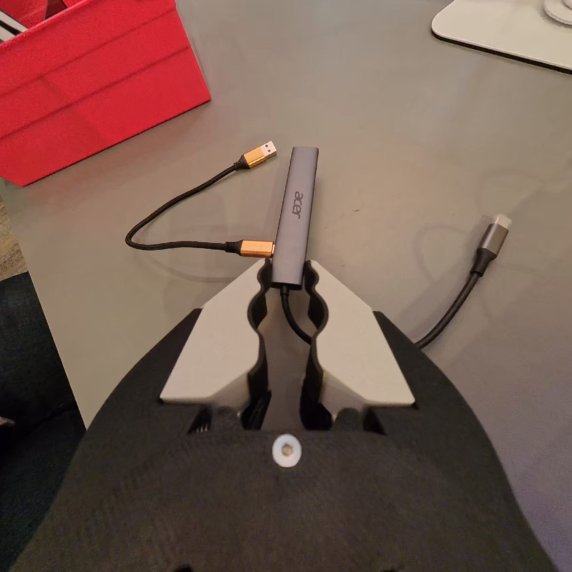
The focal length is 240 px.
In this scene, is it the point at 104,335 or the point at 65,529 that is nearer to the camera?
the point at 65,529

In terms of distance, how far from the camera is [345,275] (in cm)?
16.8

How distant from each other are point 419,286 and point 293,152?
133mm

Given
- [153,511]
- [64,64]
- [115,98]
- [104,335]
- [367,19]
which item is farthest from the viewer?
[367,19]

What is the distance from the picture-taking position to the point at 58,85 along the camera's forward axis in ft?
0.750

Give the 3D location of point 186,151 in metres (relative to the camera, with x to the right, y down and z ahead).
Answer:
(-0.108, -0.146, 0.260)

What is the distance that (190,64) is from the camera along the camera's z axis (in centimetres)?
24.8

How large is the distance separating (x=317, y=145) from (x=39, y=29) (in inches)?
9.56

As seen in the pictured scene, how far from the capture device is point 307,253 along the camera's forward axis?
18.1 cm

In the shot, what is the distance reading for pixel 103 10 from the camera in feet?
0.647

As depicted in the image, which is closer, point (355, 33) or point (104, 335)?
point (104, 335)

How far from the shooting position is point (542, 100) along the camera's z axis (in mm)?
185

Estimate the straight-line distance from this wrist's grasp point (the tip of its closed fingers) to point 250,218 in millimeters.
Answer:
76

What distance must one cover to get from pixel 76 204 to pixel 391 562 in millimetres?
366

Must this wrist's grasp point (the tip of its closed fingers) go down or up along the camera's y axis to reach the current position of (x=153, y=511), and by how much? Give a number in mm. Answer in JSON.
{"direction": "down", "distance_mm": 54}

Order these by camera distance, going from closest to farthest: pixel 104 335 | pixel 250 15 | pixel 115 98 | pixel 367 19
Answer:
pixel 104 335 < pixel 115 98 < pixel 367 19 < pixel 250 15

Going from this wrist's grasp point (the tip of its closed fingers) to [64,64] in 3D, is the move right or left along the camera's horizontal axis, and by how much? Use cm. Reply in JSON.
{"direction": "left", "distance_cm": 20.1}

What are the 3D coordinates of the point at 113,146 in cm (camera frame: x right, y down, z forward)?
(-21.2, -17.1, 29.5)

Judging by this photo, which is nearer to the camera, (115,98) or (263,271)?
(263,271)

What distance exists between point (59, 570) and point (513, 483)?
6.54 inches

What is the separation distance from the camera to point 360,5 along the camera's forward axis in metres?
0.291

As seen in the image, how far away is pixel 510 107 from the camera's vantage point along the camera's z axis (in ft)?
0.620

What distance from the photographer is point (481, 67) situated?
21.1 centimetres

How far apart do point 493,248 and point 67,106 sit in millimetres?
397

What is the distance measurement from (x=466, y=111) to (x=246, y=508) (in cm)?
28.6

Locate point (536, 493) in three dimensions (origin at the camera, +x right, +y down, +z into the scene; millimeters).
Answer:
(113, 94, 108)

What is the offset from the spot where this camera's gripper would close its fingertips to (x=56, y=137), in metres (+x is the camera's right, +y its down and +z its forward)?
(-0.255, -0.150, 0.114)
